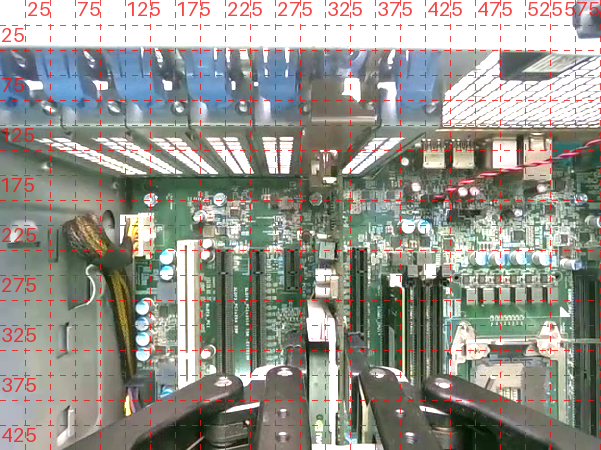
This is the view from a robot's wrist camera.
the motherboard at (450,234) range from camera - 0.230 m
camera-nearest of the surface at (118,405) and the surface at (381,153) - The surface at (381,153)
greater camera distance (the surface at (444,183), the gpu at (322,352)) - The surface at (444,183)
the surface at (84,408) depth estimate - 0.180 m
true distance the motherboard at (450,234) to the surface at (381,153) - 0.098 m
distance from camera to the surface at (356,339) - 0.143 m
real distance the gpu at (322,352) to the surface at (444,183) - 0.143 m
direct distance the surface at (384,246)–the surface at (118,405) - 0.184 m
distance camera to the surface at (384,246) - 0.228 m
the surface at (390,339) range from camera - 0.215 m
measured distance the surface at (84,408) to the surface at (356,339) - 0.141 m
